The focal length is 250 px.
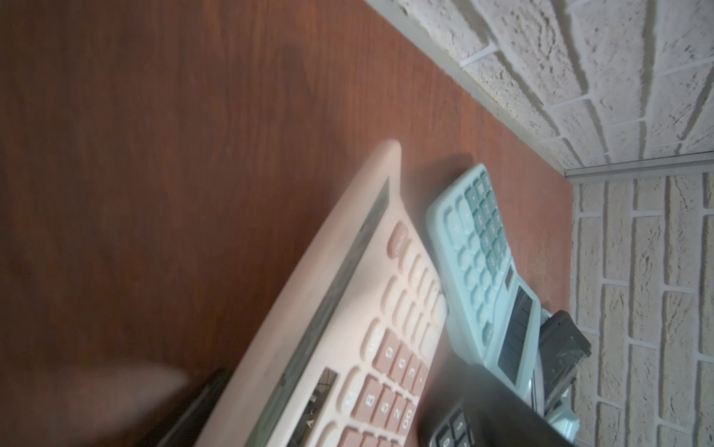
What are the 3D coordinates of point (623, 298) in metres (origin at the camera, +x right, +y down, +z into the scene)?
(0.607, 0.160, 0.583)

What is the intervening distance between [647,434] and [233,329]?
2.956 ft

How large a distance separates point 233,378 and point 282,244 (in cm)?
6.5

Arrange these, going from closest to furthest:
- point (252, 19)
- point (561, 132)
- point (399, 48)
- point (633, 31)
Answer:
point (252, 19) < point (399, 48) < point (633, 31) < point (561, 132)

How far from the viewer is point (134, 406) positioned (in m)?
0.082

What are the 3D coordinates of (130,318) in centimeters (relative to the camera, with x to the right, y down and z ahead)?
(-7.6, 3.0, 8.2)

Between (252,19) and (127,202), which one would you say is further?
(252,19)

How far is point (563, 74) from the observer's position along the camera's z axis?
0.268 m

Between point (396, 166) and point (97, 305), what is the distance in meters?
0.109

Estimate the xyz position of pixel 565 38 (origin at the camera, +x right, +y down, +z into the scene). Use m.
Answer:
(0.178, -0.147, 0.224)

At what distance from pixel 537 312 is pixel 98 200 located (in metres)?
0.313

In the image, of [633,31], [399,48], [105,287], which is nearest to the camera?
[105,287]

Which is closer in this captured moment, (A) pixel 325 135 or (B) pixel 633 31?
(A) pixel 325 135

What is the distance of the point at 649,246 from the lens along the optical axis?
55.9 cm

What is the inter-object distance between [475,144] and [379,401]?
9.45 inches

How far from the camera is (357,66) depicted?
0.150 metres

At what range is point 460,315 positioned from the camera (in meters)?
0.162

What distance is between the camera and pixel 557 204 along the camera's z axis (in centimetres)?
52.2

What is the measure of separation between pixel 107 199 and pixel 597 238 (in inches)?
33.51

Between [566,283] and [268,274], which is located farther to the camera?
[566,283]

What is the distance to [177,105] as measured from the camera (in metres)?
0.091

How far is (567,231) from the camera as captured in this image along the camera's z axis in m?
0.602

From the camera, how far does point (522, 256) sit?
0.370 meters
